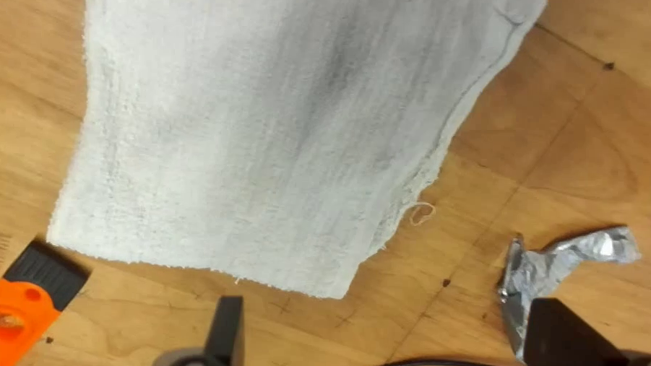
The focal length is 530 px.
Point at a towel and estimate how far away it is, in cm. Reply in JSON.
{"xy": [286, 89], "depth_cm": 27.7}
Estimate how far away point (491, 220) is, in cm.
32.5
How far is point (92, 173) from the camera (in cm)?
29.6
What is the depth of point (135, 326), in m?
0.35
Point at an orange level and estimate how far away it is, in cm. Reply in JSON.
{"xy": [42, 281], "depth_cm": 31.4}
